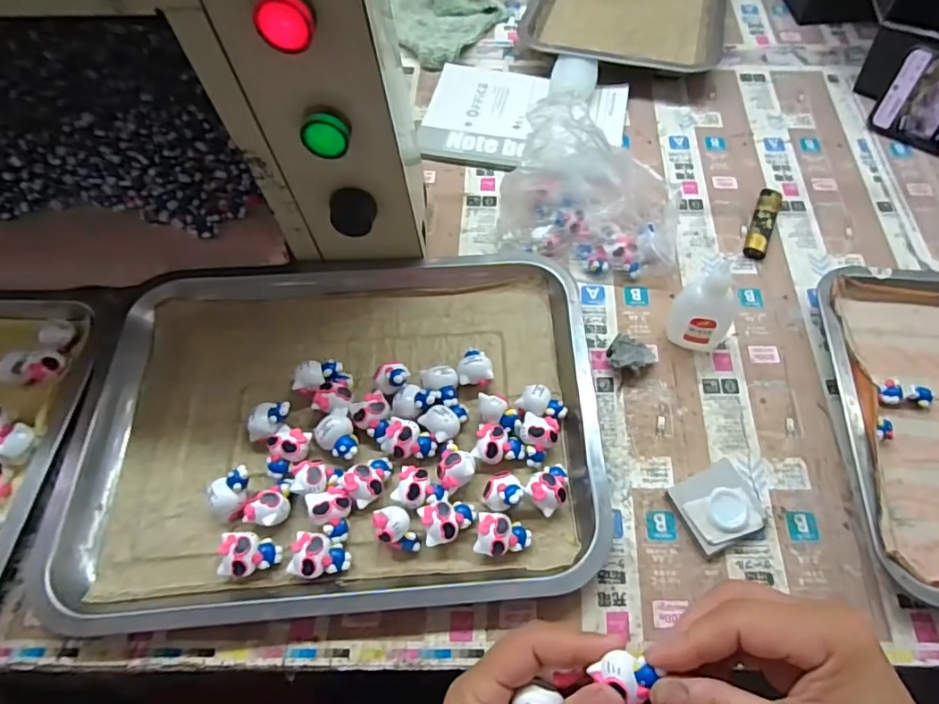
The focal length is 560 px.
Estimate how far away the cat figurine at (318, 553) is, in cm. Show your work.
Edge pixels: (288, 562), (351, 562)
Physical size ≈ 3.8 cm
Size in the image = 351 - 288 = 63 px
Distance from the camera = focal length · physical size / size in the image = 560 · 3.8 / 63 = 33.8 cm
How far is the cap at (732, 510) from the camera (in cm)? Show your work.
Edge pixels: (729, 487), (729, 533)
Physical size ≈ 3.1 cm
Size in the image = 533 - 487 = 46 px
Distance from the camera = focal length · physical size / size in the image = 560 · 3.1 / 46 = 37.7 cm
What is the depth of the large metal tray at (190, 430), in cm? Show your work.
Edge pixels: (30, 544), (610, 496)
Physical size ≈ 41.0 cm
Size in the image = √((610 - 30)² + (544 - 496)²) = 582 px
Distance from the camera = focal length · physical size / size in the image = 560 · 41.0 / 582 = 39.5 cm
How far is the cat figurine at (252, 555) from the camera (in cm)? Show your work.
Edge pixels: (217, 553), (280, 553)
Physical size ≈ 3.8 cm
Size in the image = 280 - 217 = 63 px
Distance from the camera = focal length · physical size / size in the image = 560 · 3.8 / 63 = 33.8 cm
